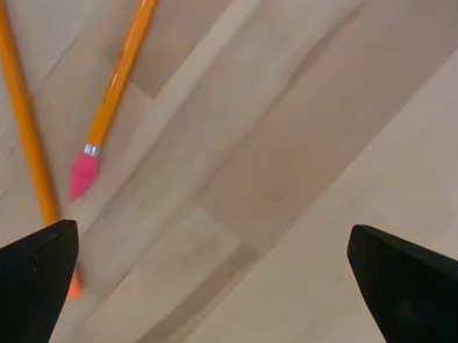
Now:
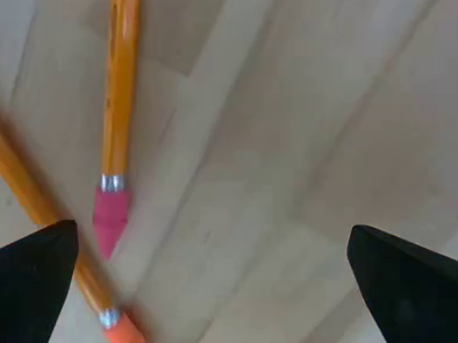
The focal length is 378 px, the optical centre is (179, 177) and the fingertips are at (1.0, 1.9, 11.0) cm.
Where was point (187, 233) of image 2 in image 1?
[129, 199]
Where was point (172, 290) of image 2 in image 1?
[109, 240]
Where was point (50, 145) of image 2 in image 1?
[57, 116]
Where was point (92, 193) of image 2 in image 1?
[75, 153]
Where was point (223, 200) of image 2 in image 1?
[157, 180]
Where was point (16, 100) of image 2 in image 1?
[45, 83]
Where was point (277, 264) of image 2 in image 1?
[180, 233]
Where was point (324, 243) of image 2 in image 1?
[212, 222]
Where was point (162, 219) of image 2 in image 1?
[116, 182]
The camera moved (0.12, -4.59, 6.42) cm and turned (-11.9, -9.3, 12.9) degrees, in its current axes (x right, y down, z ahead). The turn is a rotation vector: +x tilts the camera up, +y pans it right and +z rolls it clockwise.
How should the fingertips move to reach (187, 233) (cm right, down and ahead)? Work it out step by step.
Same point in image 1: (129, 199)
Lens distortion: small
Without the rotation = (129, 199) rotated by (11.9, 9.3, -12.9) degrees = (188, 124)
Parallax in y = 124 - 233 = -109 px
Pixels from centre = 124 - 177 = -53 px
Depth = (focal length * move down - pixels from centre * move ahead) / parallax = (378 * (-4.59) - (-53) * 6.42) / (-109) = (-1735.02 - (-340.26)) / (-109) = -1394.76 / (-109) = 12.8 cm
Right of the camera = (x - centre x) * depth / focal length = (187 - 179) * 12.8 / 378 = 0.3 cm
Down from the camera = (y - centre y) * depth / focal length = (233 - 177) * 12.8 / 378 = 1.9 cm
Offset = (right, down, depth) - fingertips = (0.3, 1.9, 12.8) - (1.0, 1.9, 11.0) = (-0.7, 0.0, 1.8) cm
Would closing now pinch that exact spot? no
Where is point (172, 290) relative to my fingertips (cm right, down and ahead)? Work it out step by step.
Same point in image 1: (109, 240)
Lens distortion: small
Without the rotation = (109, 240) rotated by (11.9, 9.3, -12.9) degrees = (178, 168)
Parallax in y = 168 - 290 = -122 px
Pixels from centre = 168 - 177 = -9 px
Depth = (focal length * move down - pixels from centre * move ahead) / parallax = (378 * (-4.59) - (-9) * 6.42) / (-122) = (-1735.02 - (-57.78)) / (-122) = -1677.24 / (-122) = 13.7 cm
Right of the camera = (x - centre x) * depth / focal length = (172 - 179) * 13.7 / 378 = -0.3 cm
Down from the camera = (y - centre y) * depth / focal length = (290 - 177) * 13.7 / 378 = 4.1 cm
Offset = (right, down, depth) - fingertips = (-0.3, 4.1, 13.7) - (1.0, 1.9, 11.0) = (-1.3, 2.2, 2.7) cm
Would closing now pinch that exact spot? no
